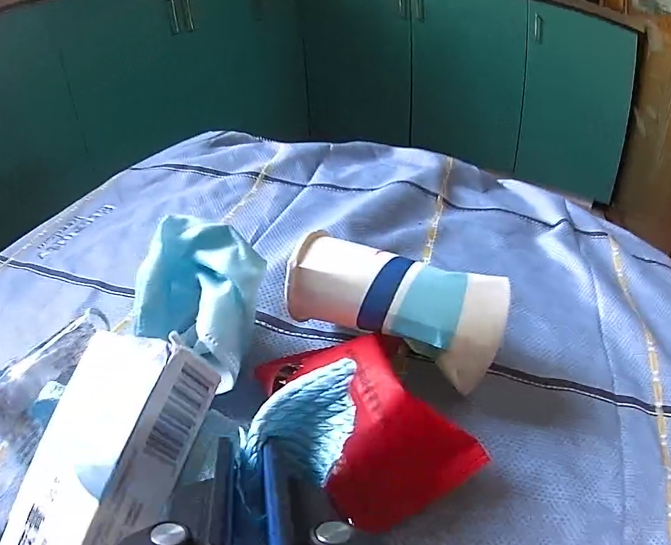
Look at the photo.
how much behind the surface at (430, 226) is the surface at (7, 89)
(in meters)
around 0.213 m

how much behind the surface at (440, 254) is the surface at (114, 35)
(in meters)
around 0.430 m

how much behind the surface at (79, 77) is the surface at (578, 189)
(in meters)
around 0.797 m

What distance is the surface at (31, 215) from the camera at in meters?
around 0.625 m

